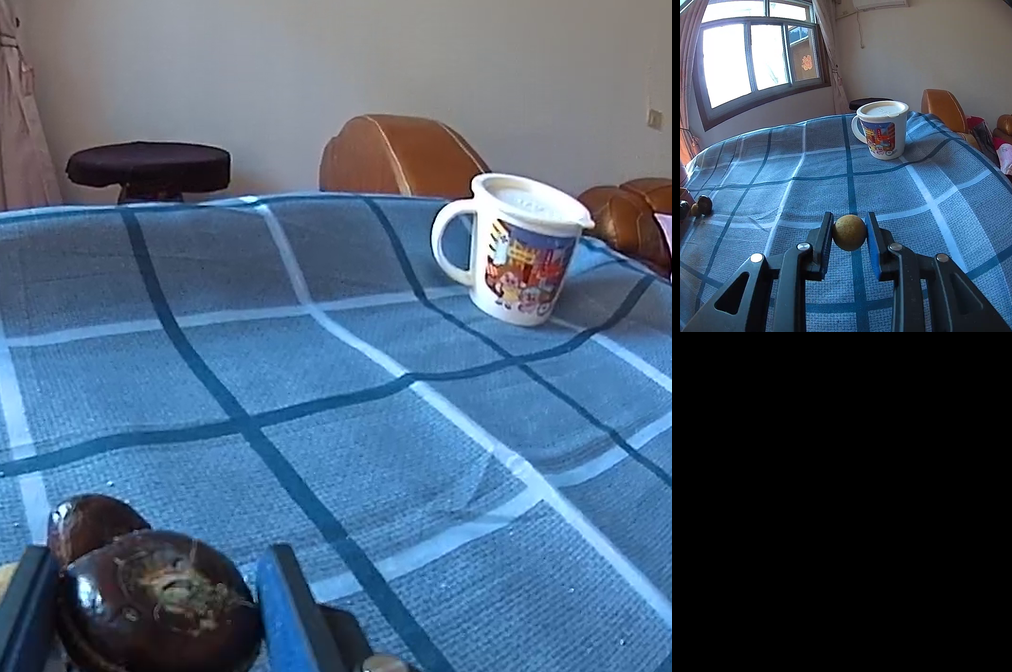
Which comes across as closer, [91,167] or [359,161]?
[359,161]

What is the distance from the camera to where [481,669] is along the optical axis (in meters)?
0.172

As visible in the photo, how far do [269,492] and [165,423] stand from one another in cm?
6.5

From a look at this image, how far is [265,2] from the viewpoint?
2.164 m

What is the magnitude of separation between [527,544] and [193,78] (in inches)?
96.18

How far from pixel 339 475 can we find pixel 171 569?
152mm

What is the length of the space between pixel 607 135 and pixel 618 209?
0.474 meters

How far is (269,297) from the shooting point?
397mm

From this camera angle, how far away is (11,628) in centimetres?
7.3

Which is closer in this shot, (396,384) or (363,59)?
(396,384)

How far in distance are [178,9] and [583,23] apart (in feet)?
6.019

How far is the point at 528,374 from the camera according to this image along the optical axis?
38.0 cm

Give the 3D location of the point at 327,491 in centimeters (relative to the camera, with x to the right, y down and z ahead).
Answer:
(-0.2, 6.5, 24.1)

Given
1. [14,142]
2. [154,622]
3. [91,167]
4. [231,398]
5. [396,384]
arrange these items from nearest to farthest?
[154,622] < [231,398] < [396,384] < [91,167] < [14,142]

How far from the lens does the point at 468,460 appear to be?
10.83 inches

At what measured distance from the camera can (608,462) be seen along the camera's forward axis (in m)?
0.302

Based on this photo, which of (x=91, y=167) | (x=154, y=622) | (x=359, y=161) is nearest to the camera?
(x=154, y=622)

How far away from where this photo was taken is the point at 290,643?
8.8cm

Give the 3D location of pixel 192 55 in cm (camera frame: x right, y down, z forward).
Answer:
(-52.6, -121.0, 222.1)

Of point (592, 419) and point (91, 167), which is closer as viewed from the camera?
point (592, 419)

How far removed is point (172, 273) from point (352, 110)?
224.6 centimetres

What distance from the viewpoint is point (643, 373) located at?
403 mm

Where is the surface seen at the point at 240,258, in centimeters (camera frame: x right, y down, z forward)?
(-6.5, -5.5, 40.3)
